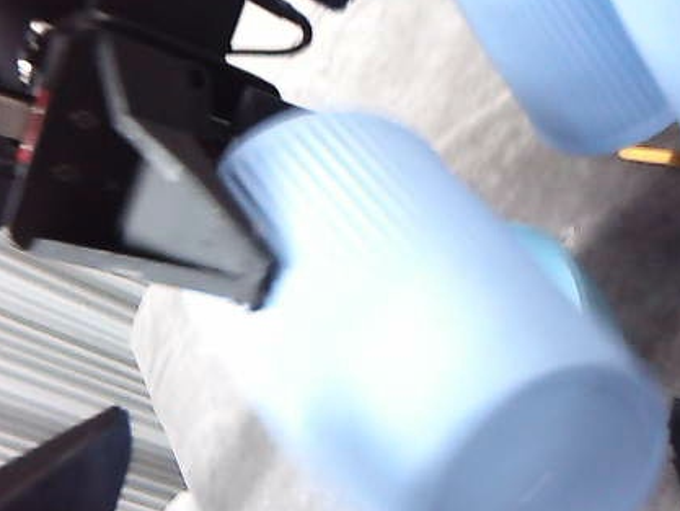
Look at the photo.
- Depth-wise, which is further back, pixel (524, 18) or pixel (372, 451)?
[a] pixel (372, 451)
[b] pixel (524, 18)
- [b] pixel (524, 18)
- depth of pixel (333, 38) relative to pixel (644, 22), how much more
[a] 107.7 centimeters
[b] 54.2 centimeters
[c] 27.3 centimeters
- [b] 54.2 centimeters
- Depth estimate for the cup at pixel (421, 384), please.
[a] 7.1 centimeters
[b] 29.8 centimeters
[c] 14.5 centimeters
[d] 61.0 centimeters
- [c] 14.5 centimeters
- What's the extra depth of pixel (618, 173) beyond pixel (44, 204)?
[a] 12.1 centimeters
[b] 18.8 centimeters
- [a] 12.1 centimeters
